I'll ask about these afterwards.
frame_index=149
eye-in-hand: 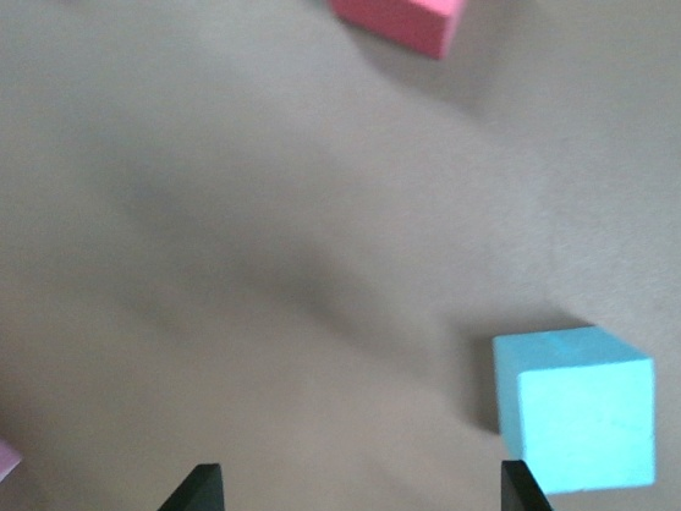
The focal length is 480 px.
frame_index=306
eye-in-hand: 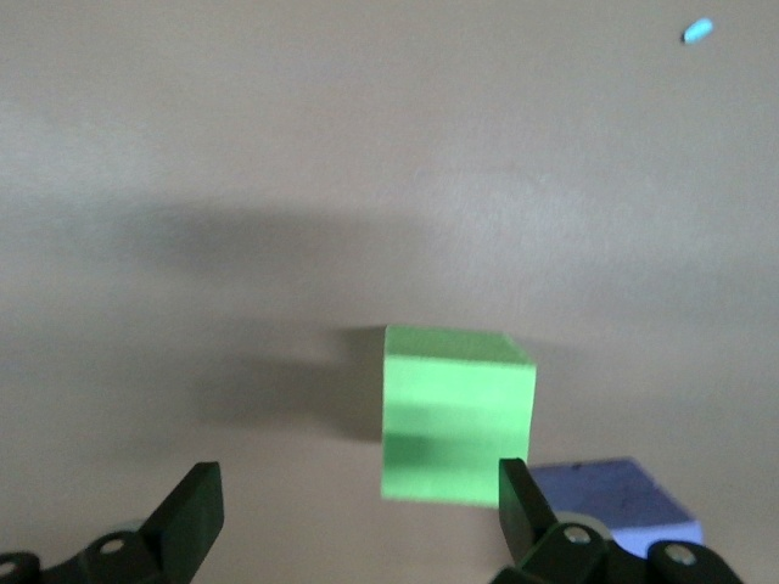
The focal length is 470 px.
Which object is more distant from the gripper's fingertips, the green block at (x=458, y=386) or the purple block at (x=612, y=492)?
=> the purple block
